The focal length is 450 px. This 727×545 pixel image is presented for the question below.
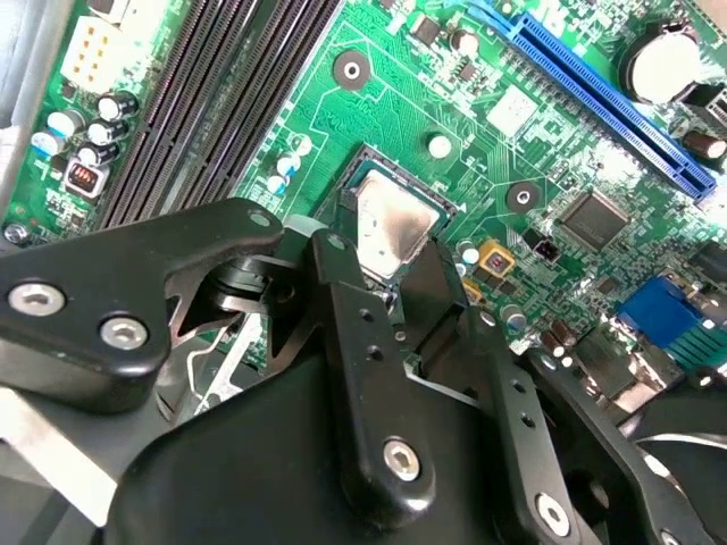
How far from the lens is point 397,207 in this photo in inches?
6.25

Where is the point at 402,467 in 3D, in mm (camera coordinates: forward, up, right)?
(62, -27, 6)

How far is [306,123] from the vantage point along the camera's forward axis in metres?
0.15

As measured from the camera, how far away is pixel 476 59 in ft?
0.46

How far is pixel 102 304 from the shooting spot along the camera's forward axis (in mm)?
66

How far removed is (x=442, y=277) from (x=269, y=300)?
5.7 cm

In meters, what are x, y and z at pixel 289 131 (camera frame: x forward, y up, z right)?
(0.152, 0.047, -0.025)

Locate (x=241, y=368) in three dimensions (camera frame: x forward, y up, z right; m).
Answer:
(0.195, -0.043, -0.053)

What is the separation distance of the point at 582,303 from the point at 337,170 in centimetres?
11.4

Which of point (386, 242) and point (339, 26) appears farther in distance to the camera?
point (386, 242)

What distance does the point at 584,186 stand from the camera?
0.528 ft

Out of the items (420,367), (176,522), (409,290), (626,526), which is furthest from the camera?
(409,290)

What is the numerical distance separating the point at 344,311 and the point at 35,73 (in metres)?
0.15

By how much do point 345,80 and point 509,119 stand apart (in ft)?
0.18

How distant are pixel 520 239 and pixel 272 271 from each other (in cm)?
10.5

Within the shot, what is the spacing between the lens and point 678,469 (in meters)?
0.13

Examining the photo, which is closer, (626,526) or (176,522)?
(176,522)

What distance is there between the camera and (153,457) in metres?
0.06

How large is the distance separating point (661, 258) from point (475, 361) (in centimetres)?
11.8

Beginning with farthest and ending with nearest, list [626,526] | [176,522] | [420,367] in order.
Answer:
1. [420,367]
2. [626,526]
3. [176,522]

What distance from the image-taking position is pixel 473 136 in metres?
0.15

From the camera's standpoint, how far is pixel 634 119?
0.14m

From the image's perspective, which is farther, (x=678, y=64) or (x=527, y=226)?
(x=527, y=226)
